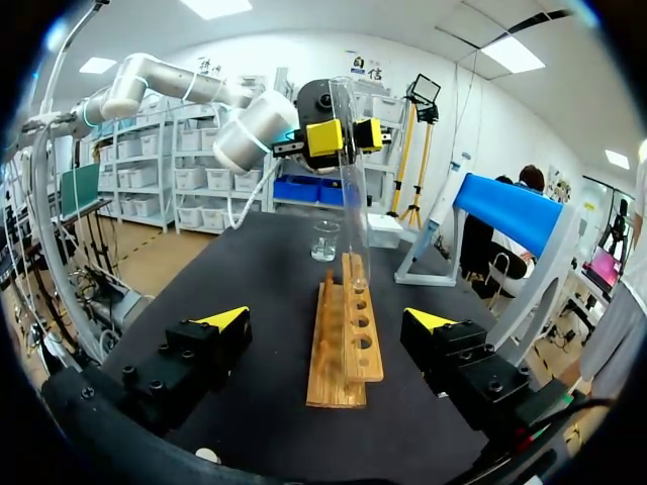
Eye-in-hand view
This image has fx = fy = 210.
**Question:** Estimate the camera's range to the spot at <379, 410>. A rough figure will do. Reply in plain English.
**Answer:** From the lens, the spot at <379, 410> is about 7 inches away.

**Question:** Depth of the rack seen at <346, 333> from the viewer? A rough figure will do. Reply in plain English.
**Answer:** The distance between the lens and the rack seen at <346, 333> is 8 inches.

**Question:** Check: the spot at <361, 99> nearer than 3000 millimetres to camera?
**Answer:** yes

